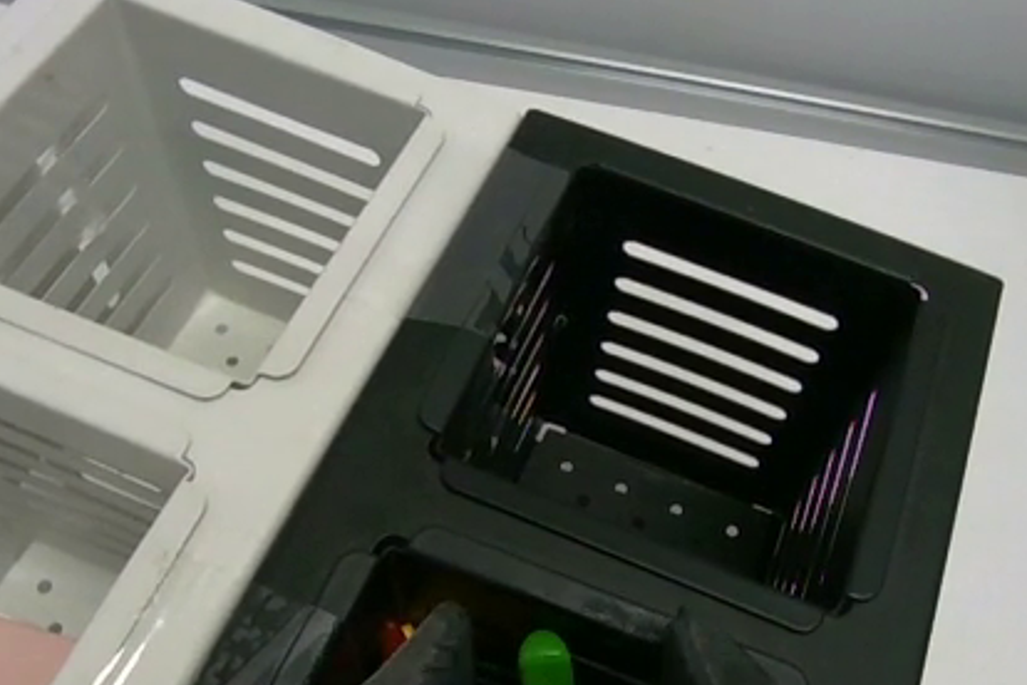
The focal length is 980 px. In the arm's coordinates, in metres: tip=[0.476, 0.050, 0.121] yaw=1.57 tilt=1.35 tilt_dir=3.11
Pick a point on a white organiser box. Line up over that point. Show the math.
White organiser box: at (60, 251)
Going straight down, the gripper lands at: (563, 656)
Gap right in the image ~ -0.111 m
Gap up in the image ~ 0.101 m
Image right, in the arm's axes = (cos(yaw), sin(yaw)) = (cos(1.57), sin(1.57)) = (0.001, 1.000)
Image up, in the arm's axes = (-sin(yaw), cos(yaw)) = (-1.000, 0.001)
Move = gap right * image right + gap up * image up = -0.111 * (0.001, 1.000) + 0.101 * (-1.000, 0.001) = (-0.101, -0.111) m
New position = tip + move = (0.476, 0.050) + (-0.101, -0.111) = (0.375, -0.061) m
Length of the move = sqrt((-0.101)**2 + (-0.111)**2) = 0.150 m
Lined up to begin with (within 0.02 m)? 0.150 >= 0.02, so no
